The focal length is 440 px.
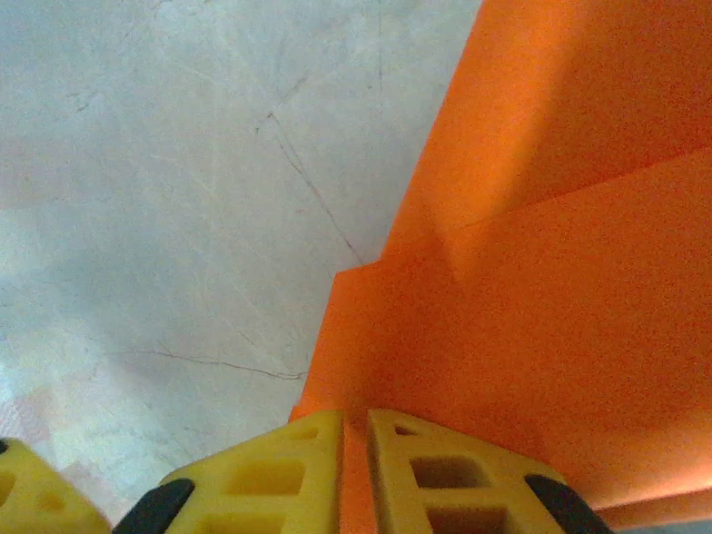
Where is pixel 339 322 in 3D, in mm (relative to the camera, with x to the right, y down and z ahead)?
(-2, 10, 86)

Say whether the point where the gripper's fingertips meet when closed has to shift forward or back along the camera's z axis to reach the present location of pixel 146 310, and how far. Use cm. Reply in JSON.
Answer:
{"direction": "forward", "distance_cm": 5.1}

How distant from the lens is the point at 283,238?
3.66 inches

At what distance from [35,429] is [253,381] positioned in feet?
0.956

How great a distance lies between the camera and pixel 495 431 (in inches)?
2.68

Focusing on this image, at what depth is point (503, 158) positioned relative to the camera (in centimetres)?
5.7

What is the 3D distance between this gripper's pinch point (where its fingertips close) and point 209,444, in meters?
0.074

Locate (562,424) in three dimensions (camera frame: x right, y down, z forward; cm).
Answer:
(2.9, 2.2, 6.0)

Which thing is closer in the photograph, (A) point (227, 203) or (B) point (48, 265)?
(A) point (227, 203)

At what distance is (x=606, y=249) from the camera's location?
5.2 centimetres

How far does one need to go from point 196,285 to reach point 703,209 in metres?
0.109

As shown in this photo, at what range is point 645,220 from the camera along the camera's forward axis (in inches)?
1.91

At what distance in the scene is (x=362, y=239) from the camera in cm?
8.0

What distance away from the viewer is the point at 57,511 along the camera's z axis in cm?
10.4

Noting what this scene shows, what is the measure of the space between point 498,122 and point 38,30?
0.147 meters

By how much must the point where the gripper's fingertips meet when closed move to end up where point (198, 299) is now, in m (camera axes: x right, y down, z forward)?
(-0.044, -0.026, 0.028)

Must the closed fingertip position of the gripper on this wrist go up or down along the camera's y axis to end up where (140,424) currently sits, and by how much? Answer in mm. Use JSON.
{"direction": "down", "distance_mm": 29}

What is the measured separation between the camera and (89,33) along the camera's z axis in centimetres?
11.5

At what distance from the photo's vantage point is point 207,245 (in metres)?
0.111

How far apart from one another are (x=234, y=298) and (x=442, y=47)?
76 millimetres

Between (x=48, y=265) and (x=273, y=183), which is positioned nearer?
(x=273, y=183)

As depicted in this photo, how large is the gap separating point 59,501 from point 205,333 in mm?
51

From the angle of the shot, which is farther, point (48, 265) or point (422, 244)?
point (48, 265)

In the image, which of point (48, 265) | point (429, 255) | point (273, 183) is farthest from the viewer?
point (48, 265)

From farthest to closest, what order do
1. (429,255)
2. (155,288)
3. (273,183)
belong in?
(155,288), (273,183), (429,255)

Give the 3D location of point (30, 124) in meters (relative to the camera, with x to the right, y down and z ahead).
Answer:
(-0.115, -0.052, 0.156)
